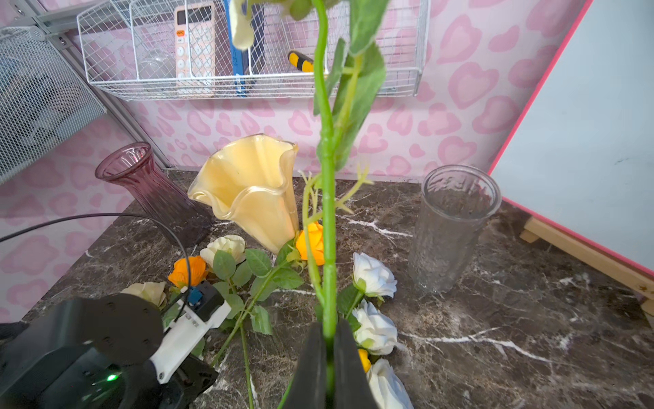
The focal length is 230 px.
I want to know how far the point at (480, 285) is from the camera. In cm, please.
37.5

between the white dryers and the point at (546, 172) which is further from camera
white dryers not visible

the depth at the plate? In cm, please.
can't see any plate

At which pixel can you see the purple vase, and how far away, in cm?
(152, 191), 44.0 cm

